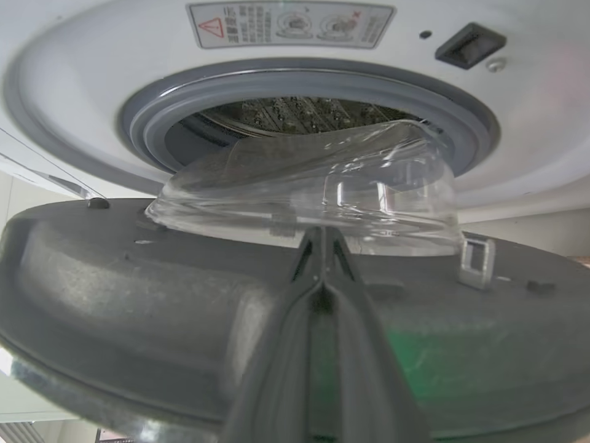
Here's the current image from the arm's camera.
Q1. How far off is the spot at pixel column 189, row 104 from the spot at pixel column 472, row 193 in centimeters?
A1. about 34.1 centimeters

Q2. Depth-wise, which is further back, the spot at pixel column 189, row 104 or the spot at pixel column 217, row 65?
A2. the spot at pixel column 189, row 104

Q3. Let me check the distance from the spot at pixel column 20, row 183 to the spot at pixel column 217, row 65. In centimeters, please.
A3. about 42.3 centimeters

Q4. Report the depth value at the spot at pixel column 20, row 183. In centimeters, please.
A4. about 42.9 centimeters

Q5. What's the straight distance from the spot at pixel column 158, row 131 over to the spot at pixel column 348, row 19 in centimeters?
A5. about 17.7 centimeters

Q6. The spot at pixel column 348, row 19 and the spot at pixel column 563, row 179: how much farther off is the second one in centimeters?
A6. about 15.8 centimeters

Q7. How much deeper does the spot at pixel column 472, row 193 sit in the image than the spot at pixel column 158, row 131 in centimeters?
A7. about 12.3 centimeters

